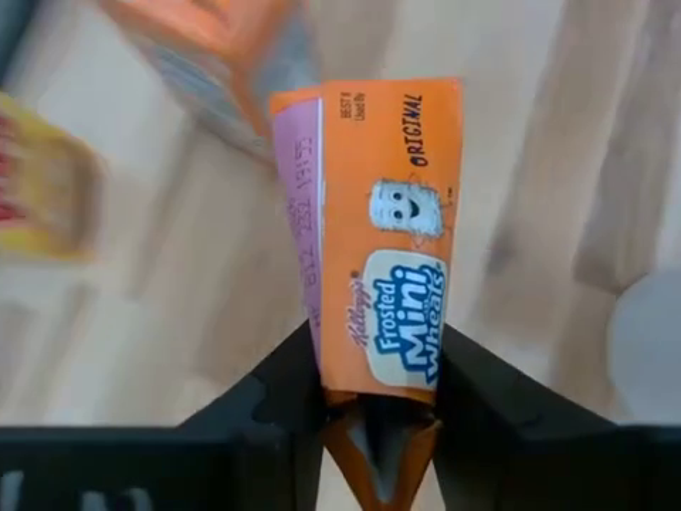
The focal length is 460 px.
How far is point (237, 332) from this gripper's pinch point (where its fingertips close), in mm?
155

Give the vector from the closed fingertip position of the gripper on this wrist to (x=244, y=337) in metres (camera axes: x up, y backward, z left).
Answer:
(-0.026, -0.139, 0.059)

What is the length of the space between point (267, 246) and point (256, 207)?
0.024m

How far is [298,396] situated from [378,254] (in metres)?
0.026

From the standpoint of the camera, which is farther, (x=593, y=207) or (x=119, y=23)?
(x=593, y=207)

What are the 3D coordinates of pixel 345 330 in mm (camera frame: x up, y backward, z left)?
(-12, -74, -1)

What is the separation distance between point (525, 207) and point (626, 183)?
5.4cm

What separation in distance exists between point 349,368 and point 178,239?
0.703 ft

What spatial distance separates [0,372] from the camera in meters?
0.256

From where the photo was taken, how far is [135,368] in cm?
25.0

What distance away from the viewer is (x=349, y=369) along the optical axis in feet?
0.239

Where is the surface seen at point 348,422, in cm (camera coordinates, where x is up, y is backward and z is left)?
(-2.9, -8.0, -0.1)

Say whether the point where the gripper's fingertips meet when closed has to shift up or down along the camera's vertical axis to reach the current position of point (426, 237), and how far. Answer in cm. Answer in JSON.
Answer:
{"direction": "up", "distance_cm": 2.2}

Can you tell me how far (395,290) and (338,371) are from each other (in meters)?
0.016

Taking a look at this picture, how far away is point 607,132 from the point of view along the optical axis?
25.5cm

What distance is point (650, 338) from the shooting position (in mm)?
196

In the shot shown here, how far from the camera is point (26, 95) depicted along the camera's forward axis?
28.9 cm

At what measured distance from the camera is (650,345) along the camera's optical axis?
19.5 cm

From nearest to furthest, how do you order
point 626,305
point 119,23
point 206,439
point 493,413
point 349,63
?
point 206,439, point 493,413, point 119,23, point 626,305, point 349,63

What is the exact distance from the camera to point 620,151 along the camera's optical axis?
25.2 centimetres

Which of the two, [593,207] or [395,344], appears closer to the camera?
[395,344]

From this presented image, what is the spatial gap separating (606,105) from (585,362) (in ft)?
0.464

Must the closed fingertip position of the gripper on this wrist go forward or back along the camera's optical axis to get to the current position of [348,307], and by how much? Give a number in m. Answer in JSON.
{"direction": "back", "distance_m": 0.034}

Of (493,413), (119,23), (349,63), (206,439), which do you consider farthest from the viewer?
(349,63)

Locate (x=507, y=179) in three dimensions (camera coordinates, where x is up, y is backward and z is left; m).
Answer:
(0.041, -0.254, -0.091)

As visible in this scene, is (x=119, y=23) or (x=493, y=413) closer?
(x=493, y=413)

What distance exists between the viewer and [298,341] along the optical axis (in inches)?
3.43
